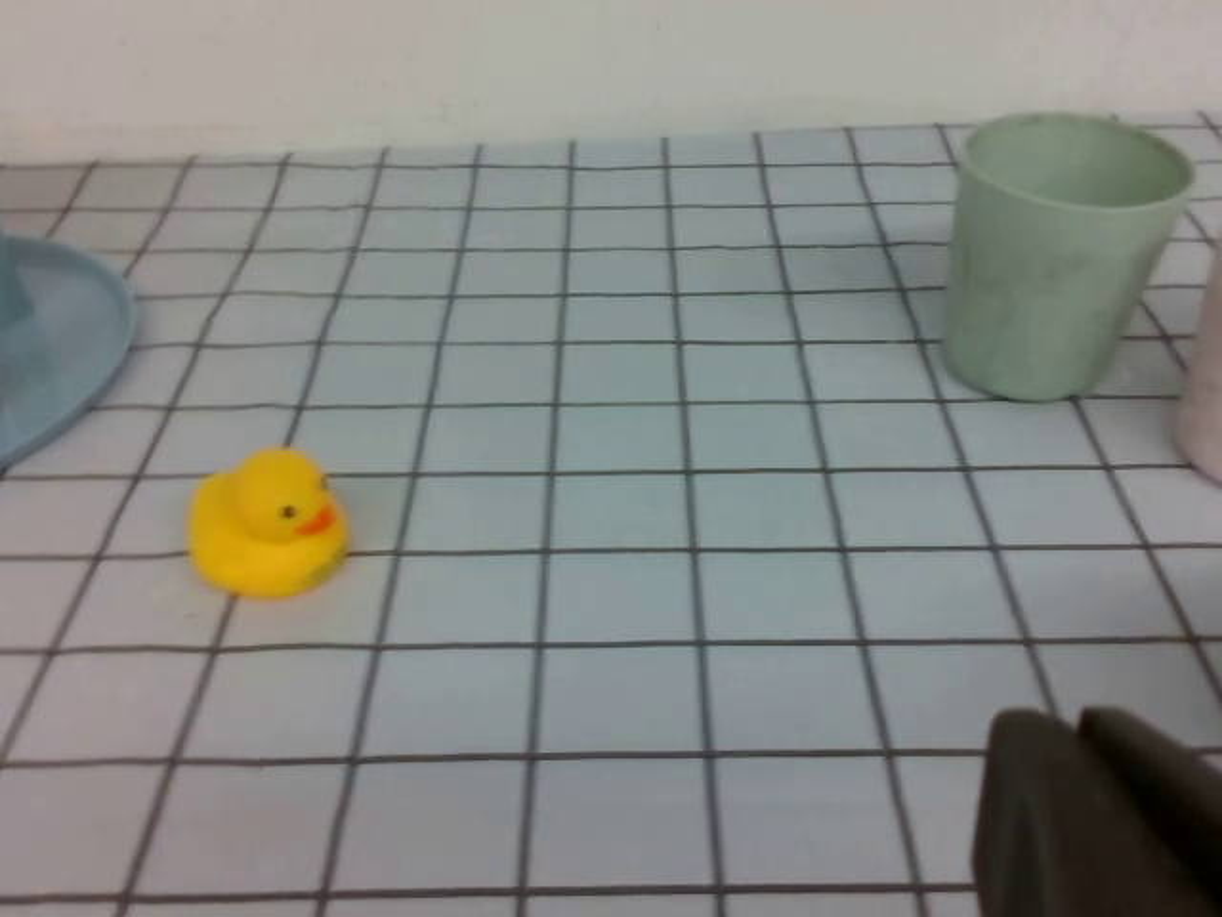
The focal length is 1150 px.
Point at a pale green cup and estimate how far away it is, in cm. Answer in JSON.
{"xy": [1058, 255], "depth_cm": 35.7}
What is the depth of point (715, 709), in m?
0.306
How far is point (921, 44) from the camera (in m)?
0.536
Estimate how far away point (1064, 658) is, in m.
0.319
